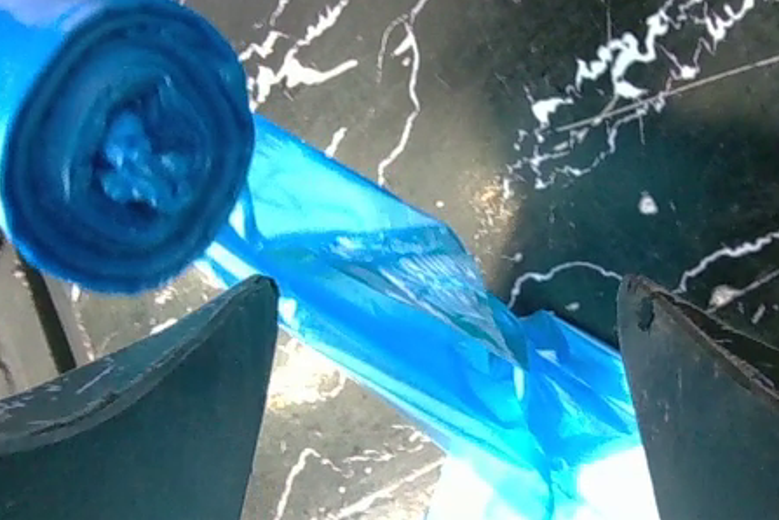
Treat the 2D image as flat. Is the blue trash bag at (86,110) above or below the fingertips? Above
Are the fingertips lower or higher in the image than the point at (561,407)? Higher
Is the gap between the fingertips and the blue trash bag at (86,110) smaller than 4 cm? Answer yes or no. No
